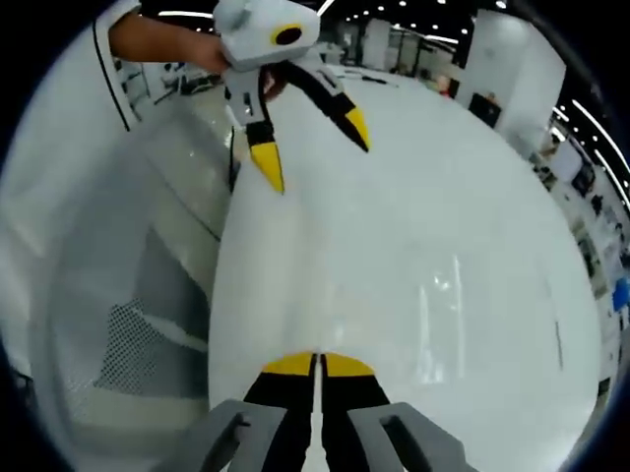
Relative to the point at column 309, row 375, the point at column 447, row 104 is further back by 69.3 cm.
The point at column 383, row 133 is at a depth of 40.8 cm.
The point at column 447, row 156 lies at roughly 38.9 cm from the camera.
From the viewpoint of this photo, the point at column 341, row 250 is 23.7 cm away.
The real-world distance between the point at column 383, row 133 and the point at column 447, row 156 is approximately 16.6 cm.
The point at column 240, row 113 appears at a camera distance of 14.3 cm.
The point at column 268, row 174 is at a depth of 16.5 cm.
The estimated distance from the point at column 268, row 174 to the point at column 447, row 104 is 123.8 cm.
